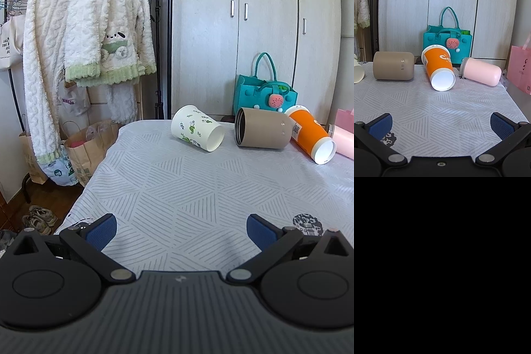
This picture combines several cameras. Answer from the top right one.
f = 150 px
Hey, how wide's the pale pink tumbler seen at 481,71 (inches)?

It measures about 2.4 inches.

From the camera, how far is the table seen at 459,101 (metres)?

Close to 0.341 metres.

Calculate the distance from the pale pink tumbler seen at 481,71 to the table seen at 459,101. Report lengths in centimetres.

That's roughly 11.9 centimetres.

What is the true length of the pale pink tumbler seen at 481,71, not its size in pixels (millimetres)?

It measures roughly 117 millimetres.

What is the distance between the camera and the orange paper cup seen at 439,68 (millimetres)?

That's 357 millimetres.

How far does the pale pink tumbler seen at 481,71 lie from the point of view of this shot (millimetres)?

407 millimetres.

